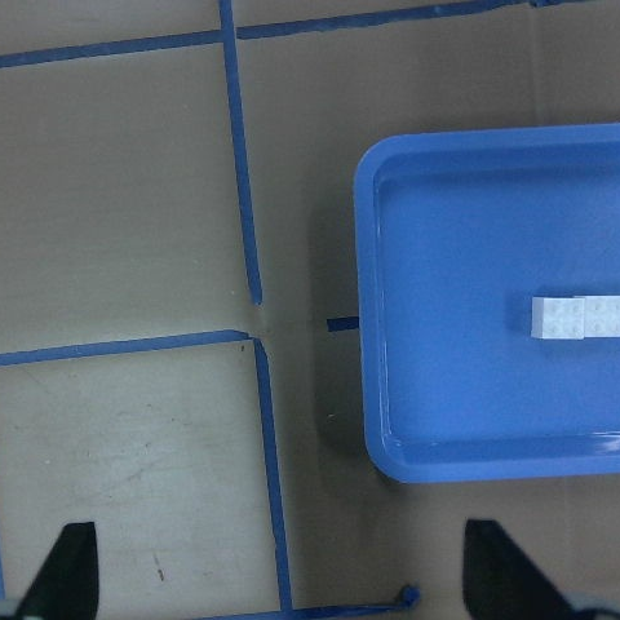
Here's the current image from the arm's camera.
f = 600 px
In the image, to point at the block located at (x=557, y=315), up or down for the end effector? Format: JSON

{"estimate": "up"}

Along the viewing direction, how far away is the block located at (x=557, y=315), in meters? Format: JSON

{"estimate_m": 0.464}

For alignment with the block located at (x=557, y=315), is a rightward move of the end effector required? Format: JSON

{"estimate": true}

